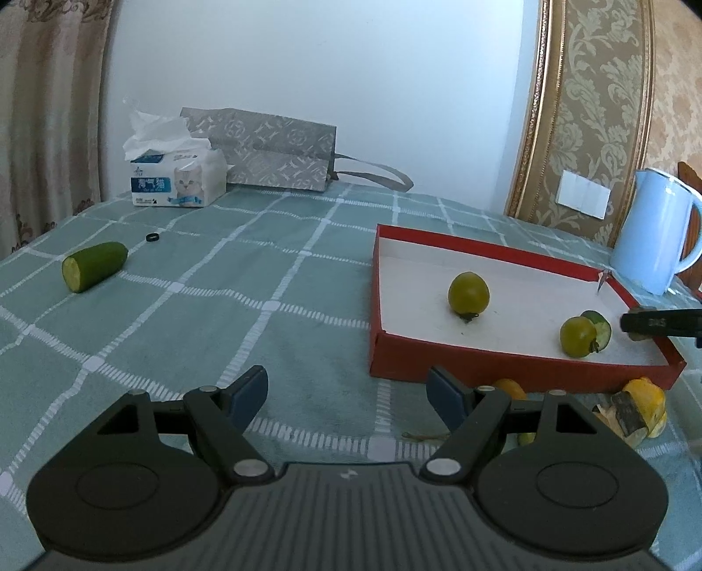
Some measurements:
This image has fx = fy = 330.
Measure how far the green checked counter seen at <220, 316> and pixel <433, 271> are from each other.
8 inches.
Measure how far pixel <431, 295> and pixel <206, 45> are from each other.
35 inches.
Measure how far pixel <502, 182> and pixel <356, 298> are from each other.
26 inches.
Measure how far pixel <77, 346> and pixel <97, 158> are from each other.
40 inches.
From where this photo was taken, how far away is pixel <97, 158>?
31 inches.
